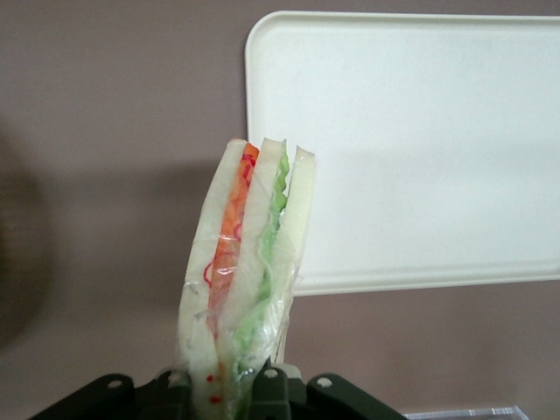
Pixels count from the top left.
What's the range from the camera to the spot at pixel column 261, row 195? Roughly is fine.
6 inches.

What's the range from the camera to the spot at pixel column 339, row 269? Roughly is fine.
14 inches.

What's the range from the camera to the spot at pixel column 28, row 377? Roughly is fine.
14 inches.

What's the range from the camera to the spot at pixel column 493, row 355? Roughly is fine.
16 inches.

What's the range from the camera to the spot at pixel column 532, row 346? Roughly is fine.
16 inches.

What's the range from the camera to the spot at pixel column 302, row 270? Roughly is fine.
14 inches.

